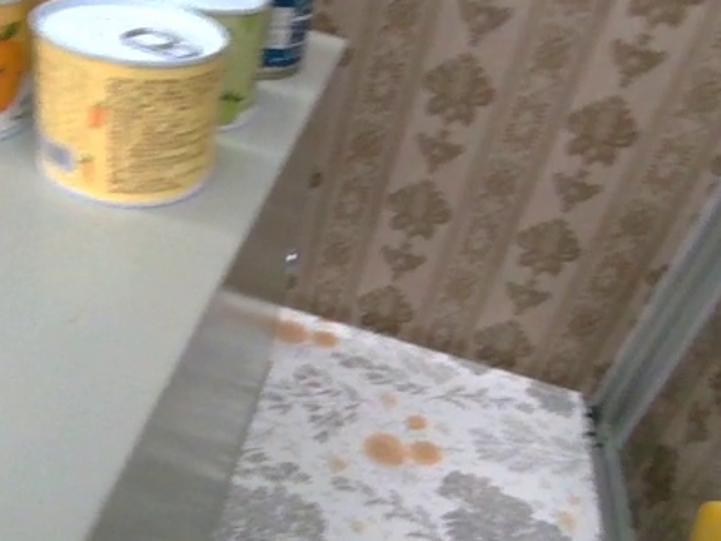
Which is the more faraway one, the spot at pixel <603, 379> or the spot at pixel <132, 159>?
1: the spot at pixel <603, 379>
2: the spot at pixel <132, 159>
1
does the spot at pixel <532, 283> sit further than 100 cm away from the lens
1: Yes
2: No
2
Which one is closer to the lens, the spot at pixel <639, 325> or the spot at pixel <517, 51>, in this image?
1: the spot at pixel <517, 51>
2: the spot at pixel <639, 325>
1
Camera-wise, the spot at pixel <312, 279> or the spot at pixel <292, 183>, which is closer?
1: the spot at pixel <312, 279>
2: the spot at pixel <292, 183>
2
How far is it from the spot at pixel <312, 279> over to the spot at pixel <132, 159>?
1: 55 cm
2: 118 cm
1
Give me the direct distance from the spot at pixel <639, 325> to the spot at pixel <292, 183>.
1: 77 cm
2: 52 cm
2
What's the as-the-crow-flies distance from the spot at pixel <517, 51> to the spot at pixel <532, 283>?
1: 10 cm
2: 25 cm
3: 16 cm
2
